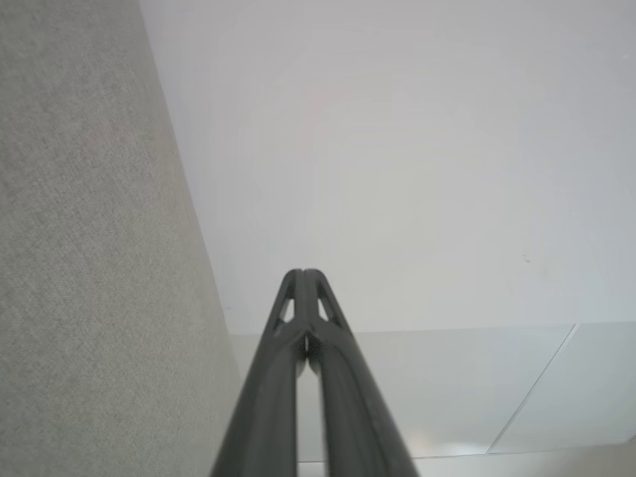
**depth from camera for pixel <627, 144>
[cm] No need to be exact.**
50 centimetres

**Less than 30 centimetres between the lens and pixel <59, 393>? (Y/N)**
Y

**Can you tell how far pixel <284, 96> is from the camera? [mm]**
475 millimetres

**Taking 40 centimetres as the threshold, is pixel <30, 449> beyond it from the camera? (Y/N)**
N

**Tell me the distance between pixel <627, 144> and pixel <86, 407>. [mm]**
734 millimetres

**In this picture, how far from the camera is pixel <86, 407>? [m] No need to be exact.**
0.20 metres

